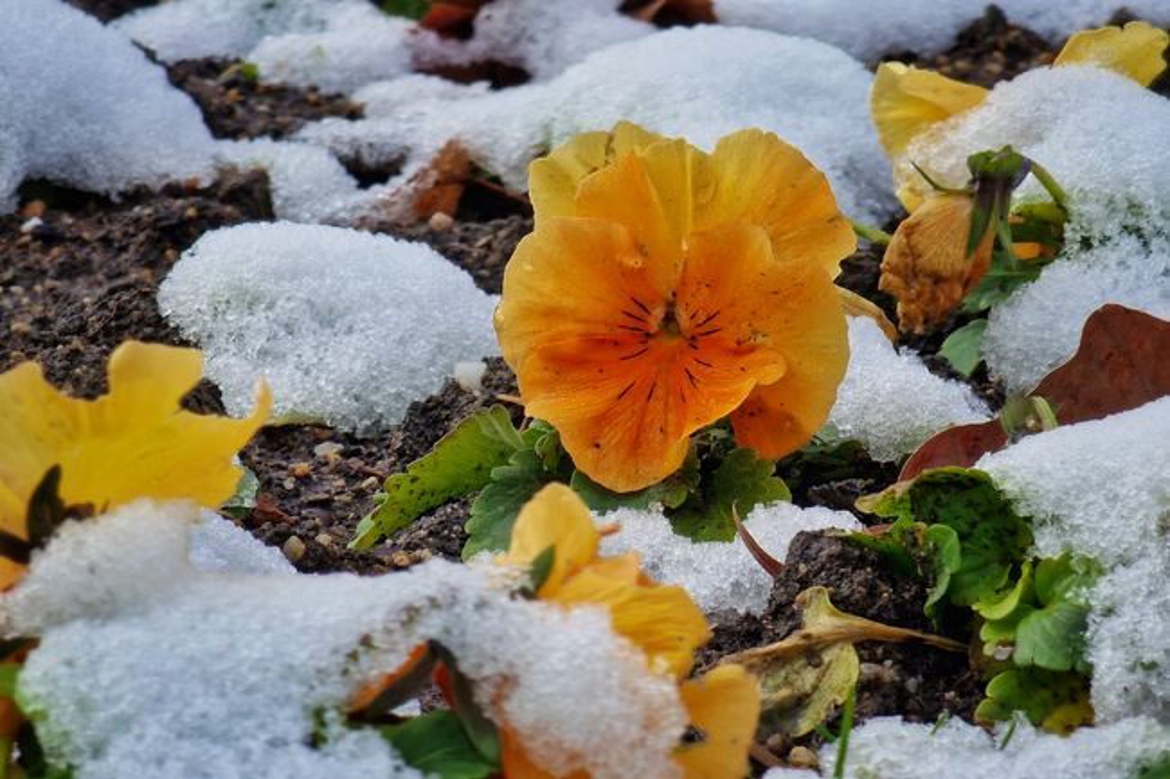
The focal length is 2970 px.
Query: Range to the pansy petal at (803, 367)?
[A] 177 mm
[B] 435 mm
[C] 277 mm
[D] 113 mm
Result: B
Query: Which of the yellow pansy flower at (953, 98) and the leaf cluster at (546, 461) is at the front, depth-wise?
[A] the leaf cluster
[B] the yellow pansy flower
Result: A
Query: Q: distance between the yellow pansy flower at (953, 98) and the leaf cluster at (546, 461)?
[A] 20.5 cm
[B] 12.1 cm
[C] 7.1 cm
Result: B
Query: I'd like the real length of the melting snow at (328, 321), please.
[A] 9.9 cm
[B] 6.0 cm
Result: B
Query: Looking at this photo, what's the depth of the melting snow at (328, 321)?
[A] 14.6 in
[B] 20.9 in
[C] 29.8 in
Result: B
